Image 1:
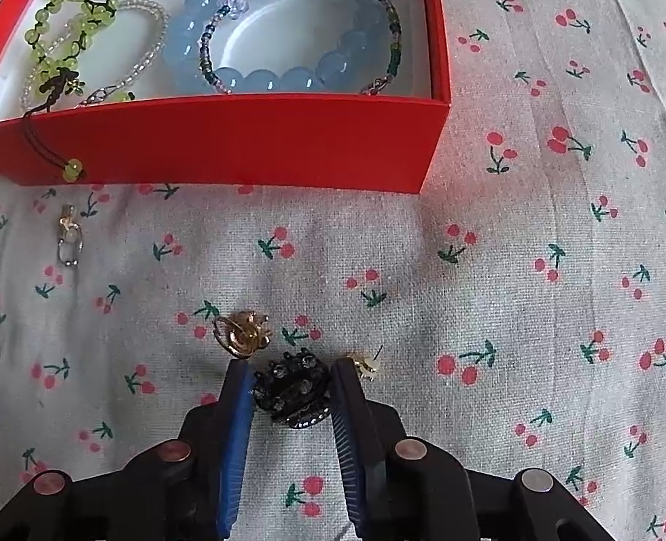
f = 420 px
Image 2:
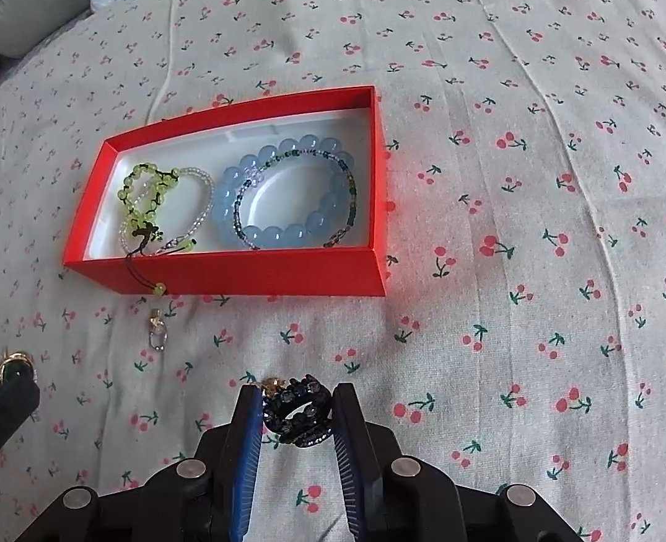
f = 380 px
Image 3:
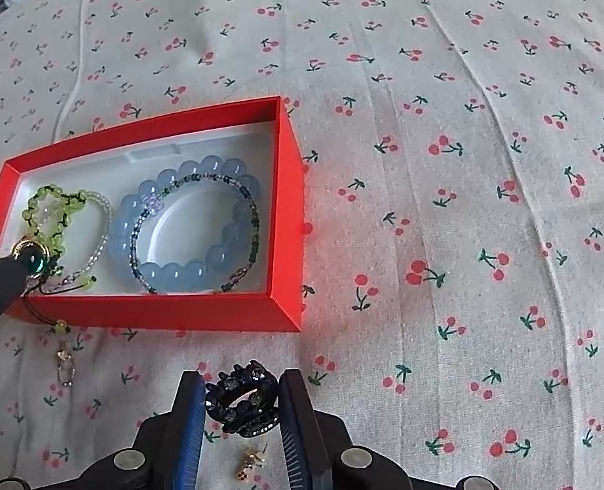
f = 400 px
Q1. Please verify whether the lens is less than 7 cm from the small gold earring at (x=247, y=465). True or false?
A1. false

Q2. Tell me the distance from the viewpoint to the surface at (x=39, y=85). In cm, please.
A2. 30.4

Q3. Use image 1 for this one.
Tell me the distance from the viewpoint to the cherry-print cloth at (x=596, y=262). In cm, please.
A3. 12.5

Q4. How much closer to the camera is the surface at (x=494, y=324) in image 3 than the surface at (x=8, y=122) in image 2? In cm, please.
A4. 19.3

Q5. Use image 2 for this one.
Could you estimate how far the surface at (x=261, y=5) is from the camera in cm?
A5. 28.9

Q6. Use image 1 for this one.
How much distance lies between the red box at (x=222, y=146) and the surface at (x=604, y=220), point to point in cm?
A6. 13.1

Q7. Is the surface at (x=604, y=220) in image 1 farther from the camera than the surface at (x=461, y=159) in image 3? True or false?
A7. false

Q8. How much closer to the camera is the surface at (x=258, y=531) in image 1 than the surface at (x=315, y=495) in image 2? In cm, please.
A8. 4.2

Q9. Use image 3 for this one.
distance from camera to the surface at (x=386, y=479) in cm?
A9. 6.8

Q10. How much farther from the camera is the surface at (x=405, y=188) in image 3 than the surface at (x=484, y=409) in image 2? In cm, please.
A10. 4.6

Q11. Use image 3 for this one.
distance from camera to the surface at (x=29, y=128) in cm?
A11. 27.8

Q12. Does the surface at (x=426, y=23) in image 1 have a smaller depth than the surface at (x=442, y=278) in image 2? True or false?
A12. true

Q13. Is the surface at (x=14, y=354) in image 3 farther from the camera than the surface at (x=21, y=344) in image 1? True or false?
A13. true

